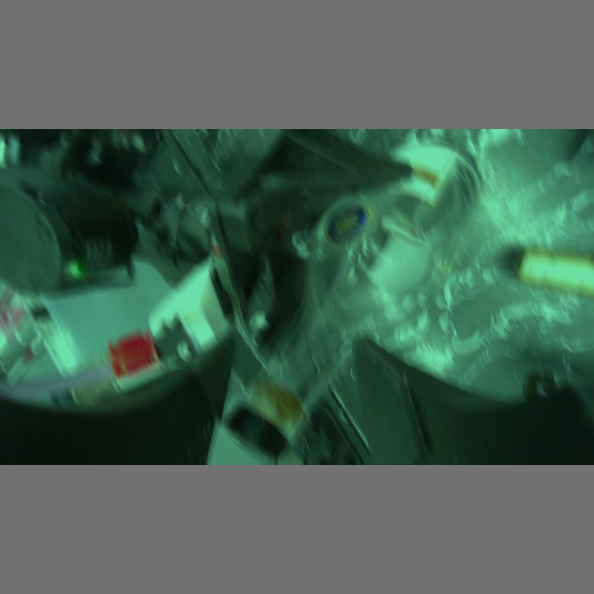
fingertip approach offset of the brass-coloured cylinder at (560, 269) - 72 millimetres
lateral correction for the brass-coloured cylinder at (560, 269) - Right
